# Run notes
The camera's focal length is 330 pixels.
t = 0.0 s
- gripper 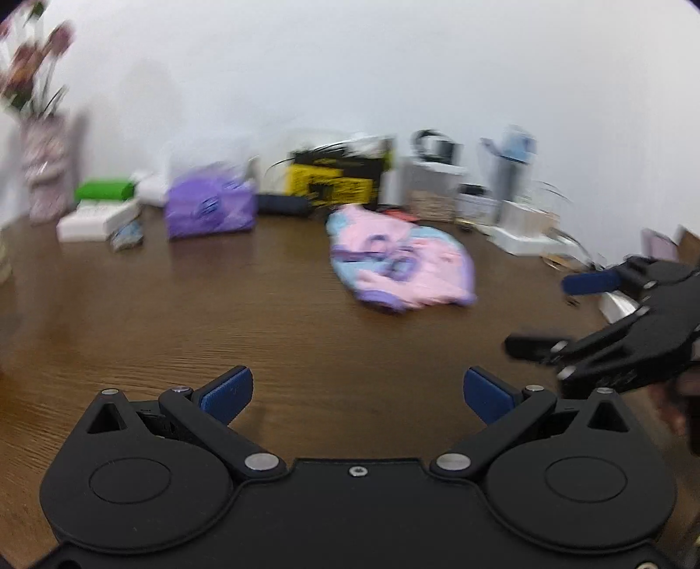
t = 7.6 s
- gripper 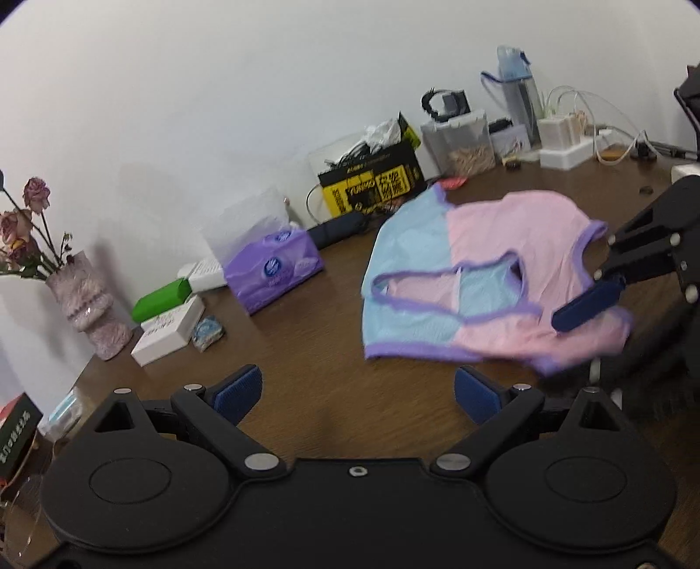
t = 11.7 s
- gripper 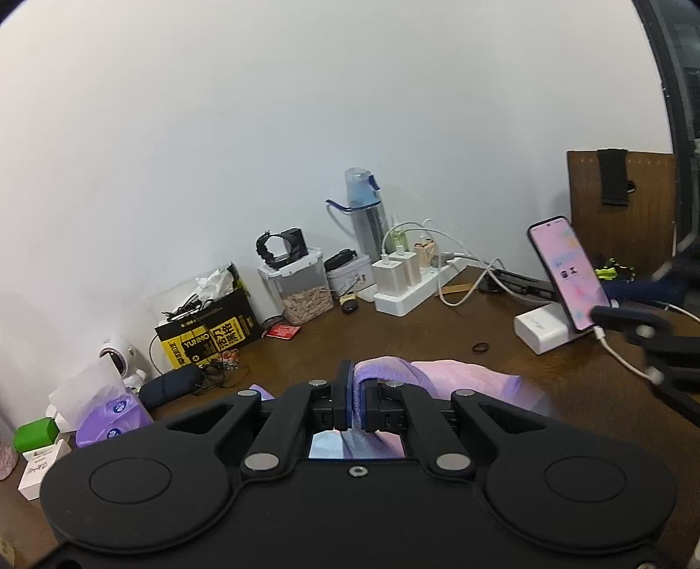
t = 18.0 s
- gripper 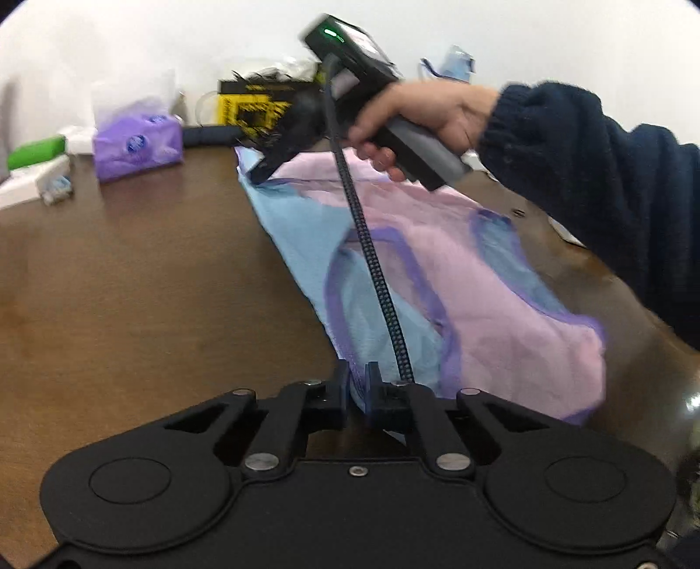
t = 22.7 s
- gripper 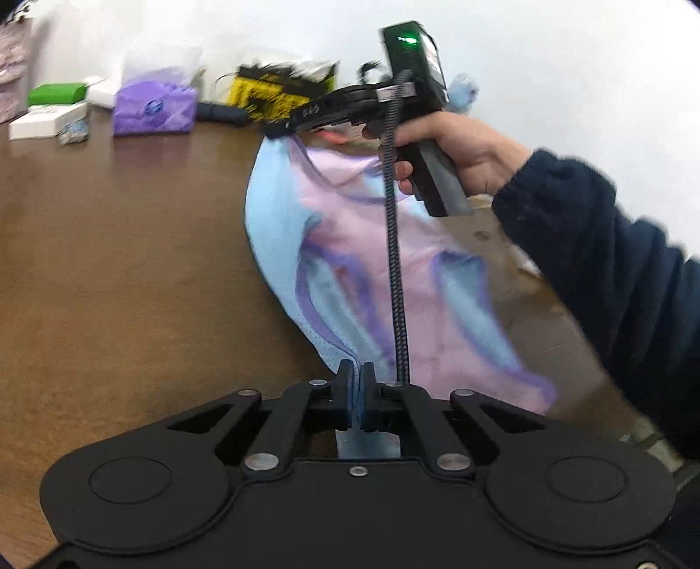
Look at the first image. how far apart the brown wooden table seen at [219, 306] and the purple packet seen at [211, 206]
21.2 cm
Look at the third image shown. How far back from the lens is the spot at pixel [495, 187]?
95.3 cm
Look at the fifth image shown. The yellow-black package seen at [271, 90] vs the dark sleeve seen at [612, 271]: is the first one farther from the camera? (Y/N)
Y
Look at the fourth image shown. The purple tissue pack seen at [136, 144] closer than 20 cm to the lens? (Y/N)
N
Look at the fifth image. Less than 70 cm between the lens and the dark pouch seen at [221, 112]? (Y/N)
Y
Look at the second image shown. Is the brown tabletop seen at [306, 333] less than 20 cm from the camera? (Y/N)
N
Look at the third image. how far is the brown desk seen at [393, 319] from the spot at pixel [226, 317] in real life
31.2 cm
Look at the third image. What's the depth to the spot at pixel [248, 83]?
55.8 cm
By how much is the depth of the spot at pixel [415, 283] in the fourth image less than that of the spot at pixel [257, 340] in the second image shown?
15.9 cm
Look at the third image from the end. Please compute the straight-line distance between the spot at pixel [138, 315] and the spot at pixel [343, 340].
43.0 cm
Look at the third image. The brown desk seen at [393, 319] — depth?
57.5 cm
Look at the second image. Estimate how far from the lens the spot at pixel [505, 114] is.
64.4 cm
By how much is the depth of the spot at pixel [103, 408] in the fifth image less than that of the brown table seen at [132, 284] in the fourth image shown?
8.2 cm
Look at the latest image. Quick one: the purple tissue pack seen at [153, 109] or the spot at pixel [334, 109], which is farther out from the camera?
The purple tissue pack seen at [153, 109]
